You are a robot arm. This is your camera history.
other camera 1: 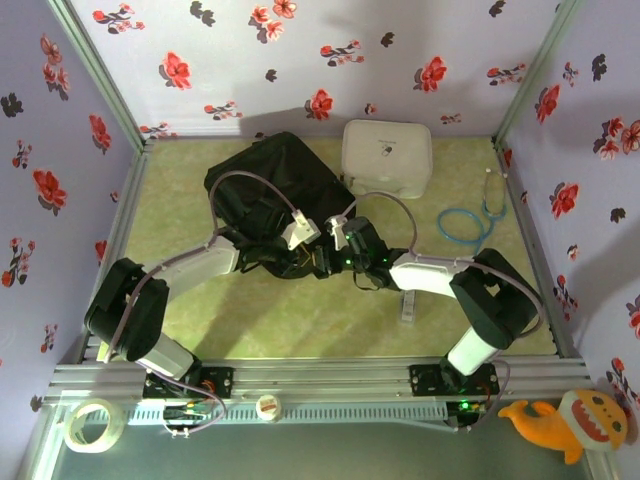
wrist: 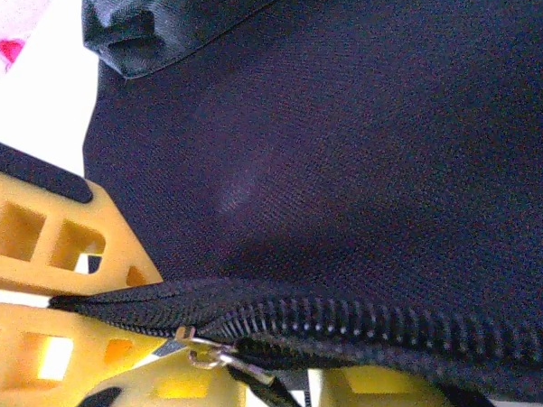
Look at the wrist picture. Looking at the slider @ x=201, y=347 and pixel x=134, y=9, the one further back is pixel x=134, y=9.
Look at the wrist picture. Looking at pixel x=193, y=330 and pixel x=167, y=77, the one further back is pixel x=167, y=77.
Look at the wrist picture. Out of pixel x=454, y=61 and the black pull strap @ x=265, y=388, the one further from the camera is pixel x=454, y=61.
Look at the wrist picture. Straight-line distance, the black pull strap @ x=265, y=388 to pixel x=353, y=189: 69 mm.
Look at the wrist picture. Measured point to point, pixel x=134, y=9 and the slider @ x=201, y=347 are 183 mm apart.
